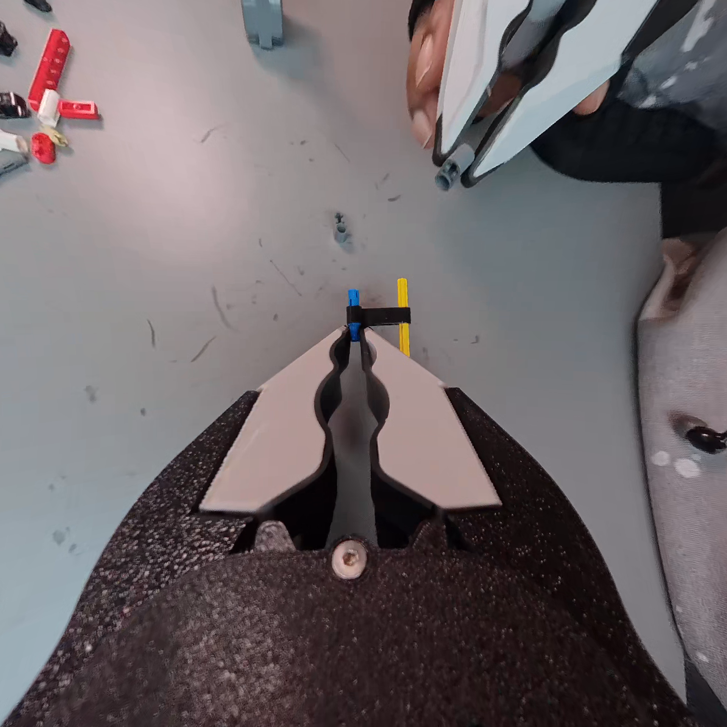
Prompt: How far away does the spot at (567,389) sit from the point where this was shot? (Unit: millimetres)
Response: Roughly 185 mm from the viewpoint.

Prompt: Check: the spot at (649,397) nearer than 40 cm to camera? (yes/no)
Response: yes

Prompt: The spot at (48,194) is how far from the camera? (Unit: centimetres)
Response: I'd estimate 15.3 cm.

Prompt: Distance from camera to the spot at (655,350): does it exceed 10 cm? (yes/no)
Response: yes

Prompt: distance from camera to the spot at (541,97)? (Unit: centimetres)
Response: It's roughly 10.5 cm from the lens.

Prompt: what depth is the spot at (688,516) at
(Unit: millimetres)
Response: It's about 162 mm away.

